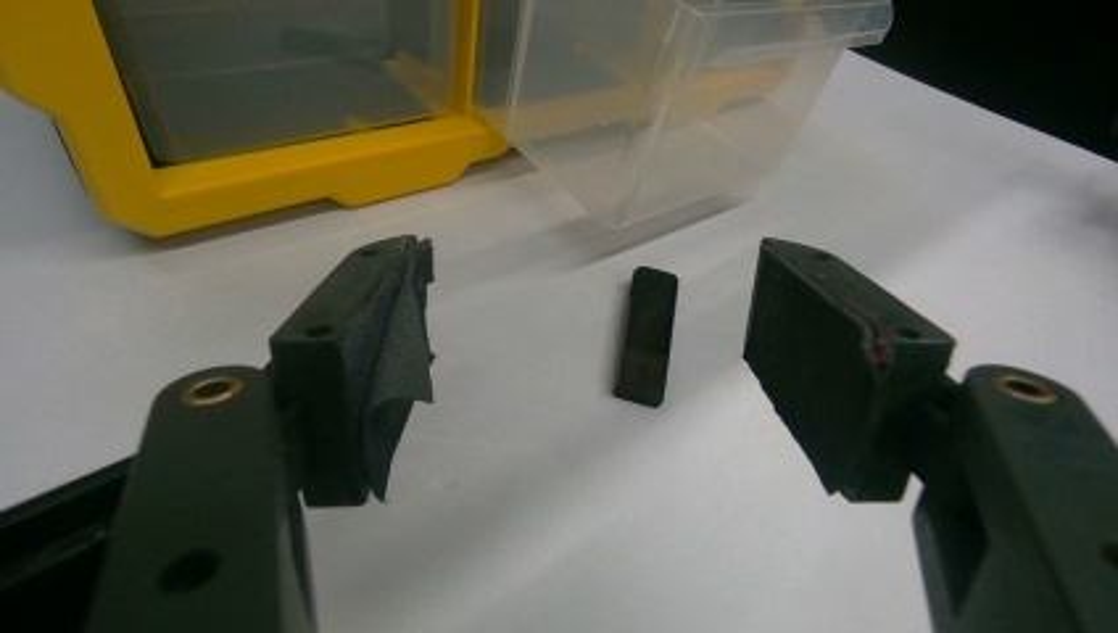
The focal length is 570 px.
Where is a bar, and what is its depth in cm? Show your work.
Location: (647, 333)
Edge pixels: (619, 333), (672, 340)
Apparent span = √((672 − 619)² + (340 − 333)²) = 53 px
True span ≈ 1.8 cm
Depth = focal length × true span / apparent span = 570 × 1.8 / 53 = 19.4 cm
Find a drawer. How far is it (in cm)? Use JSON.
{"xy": [673, 98], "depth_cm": 17.8}
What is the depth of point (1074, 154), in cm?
44.0
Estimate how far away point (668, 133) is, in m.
0.192
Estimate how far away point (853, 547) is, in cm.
16.3
